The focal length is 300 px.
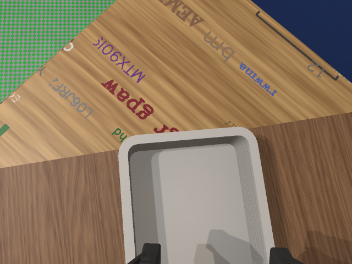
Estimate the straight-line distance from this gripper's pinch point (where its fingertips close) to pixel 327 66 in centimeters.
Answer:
22.6

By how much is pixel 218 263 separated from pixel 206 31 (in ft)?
0.686

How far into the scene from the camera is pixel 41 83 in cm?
26.4

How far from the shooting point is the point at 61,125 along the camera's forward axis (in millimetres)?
257

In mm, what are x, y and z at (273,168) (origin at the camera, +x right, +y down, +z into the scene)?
(87, 32, 266)

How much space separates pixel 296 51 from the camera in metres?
0.298

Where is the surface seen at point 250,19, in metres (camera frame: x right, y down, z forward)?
(0.074, -0.111, 0.300)

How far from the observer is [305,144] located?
0.275 meters

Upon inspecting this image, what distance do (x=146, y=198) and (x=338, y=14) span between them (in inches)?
23.04

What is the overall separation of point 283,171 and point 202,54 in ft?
0.427

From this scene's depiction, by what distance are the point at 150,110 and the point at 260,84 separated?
4.20 inches

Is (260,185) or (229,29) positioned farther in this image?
(229,29)

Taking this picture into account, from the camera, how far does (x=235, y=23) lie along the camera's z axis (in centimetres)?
29.8

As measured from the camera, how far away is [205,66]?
0.932 feet

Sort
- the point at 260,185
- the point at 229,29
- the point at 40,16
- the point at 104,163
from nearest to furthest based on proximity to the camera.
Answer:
the point at 260,185, the point at 104,163, the point at 229,29, the point at 40,16

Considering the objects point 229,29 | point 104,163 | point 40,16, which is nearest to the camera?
point 104,163

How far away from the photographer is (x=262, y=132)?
0.895ft

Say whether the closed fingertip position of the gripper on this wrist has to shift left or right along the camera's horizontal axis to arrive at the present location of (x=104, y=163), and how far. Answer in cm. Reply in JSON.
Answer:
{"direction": "left", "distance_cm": 8.1}

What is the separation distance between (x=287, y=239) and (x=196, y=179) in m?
0.091

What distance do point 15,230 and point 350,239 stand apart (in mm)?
276

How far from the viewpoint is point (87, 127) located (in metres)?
0.259

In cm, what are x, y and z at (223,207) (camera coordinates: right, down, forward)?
(4.0, 6.2, 25.1)

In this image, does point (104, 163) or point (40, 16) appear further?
point (40, 16)

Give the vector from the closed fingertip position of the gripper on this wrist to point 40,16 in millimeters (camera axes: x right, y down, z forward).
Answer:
(-560, -526, 1024)

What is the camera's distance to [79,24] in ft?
3.953
